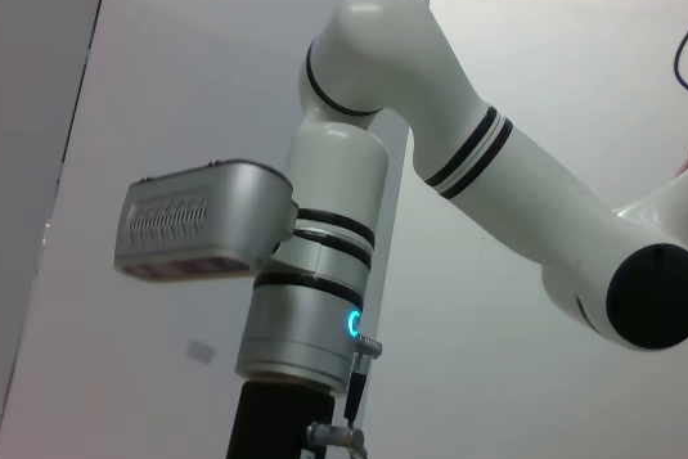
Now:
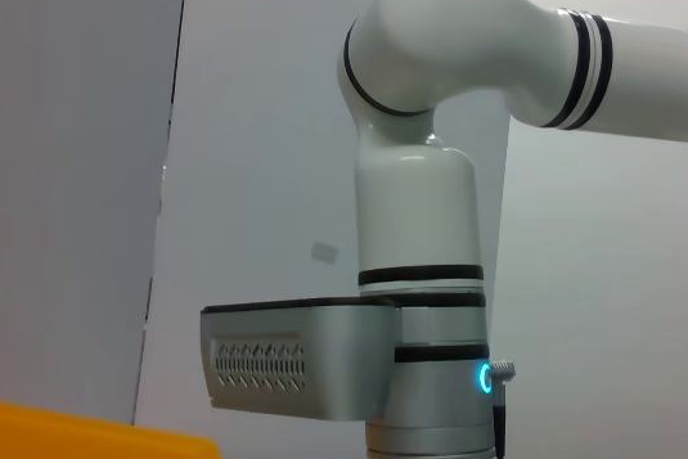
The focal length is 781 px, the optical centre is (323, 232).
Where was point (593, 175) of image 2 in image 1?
[468, 278]
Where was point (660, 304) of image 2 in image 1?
[522, 407]
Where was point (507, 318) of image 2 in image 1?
[379, 412]
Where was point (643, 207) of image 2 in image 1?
[512, 313]
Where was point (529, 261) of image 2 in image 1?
[404, 357]
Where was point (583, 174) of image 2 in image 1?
[459, 276]
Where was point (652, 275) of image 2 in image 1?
[517, 379]
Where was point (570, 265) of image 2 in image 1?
[442, 364]
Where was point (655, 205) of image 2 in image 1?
[522, 311]
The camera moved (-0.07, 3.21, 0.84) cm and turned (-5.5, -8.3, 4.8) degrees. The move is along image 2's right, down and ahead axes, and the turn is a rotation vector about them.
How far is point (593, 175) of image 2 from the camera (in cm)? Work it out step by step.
Match in image 1: (468, 278)
Lens distortion: small
Without the rotation = (468, 278) rotated by (5.5, 8.3, -4.8) degrees = (589, 186)
Disparity in y = 186 - 175 = 11 px
Pixels from centre = 186 - 232 = -46 px
Depth = (focal length * move down - pixels from centre * move ahead) / disparity = (781 * 3.21 - (-46) * 0.84) / 11 = (2507.01 - (-38.64)) / 11 = 2545.65 / 11 = 231.4 cm
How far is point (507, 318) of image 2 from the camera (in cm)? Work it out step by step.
Match in image 1: (379, 412)
Lens distortion: small
Without the rotation = (379, 412) rotated by (5.5, 8.3, -4.8) degrees = (505, 328)
Disparity in y = 328 - 318 = 10 px
Pixels from centre = 328 - 232 = 96 px
Depth = (focal length * move down - pixels from centre * move ahead) / disparity = (781 * 3.21 - 96 * 0.84) / 10 = (2507.01 - 80.64) / 10 = 2426.37 / 10 = 242.6 cm
